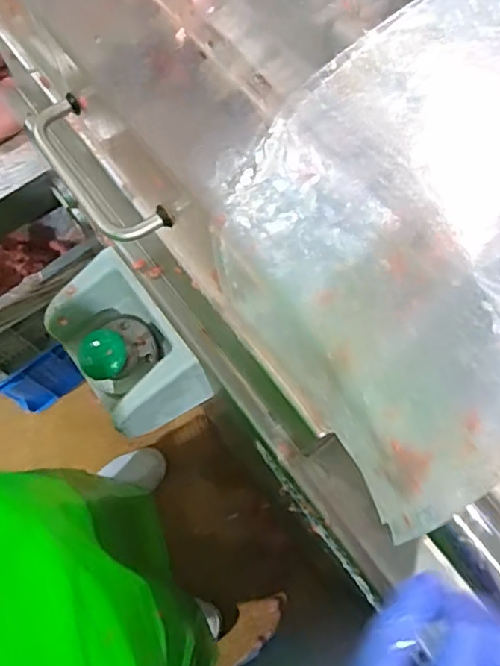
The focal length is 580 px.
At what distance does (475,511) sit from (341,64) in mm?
300

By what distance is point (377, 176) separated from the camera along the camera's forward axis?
258mm

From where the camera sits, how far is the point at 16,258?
1179mm

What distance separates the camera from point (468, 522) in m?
0.39

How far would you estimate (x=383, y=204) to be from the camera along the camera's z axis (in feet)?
0.84

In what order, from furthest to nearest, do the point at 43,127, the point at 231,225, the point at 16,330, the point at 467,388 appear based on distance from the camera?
the point at 16,330, the point at 43,127, the point at 231,225, the point at 467,388

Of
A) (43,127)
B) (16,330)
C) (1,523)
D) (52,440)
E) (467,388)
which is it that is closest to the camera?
(467,388)

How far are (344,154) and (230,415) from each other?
1141 millimetres

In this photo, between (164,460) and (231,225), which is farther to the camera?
(164,460)

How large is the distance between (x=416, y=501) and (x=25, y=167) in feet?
2.53

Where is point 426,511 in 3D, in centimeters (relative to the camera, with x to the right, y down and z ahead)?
(8.7, 8.7, 29.1)

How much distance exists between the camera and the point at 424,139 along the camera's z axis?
10.23 inches

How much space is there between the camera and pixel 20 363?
1.17 m

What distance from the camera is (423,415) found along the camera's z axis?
0.880 feet

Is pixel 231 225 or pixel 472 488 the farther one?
pixel 231 225

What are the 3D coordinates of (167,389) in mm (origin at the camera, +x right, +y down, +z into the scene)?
(-77, 52, 571)

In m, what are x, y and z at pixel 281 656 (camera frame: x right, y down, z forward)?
(0.067, 0.636, 1.225)

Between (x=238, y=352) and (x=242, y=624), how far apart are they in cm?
94.5

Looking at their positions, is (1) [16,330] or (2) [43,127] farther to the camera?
(1) [16,330]

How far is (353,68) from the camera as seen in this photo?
10.59 inches

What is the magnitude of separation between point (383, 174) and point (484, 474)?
142 millimetres

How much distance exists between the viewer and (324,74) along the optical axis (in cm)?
26.9

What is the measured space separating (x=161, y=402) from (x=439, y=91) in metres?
0.41
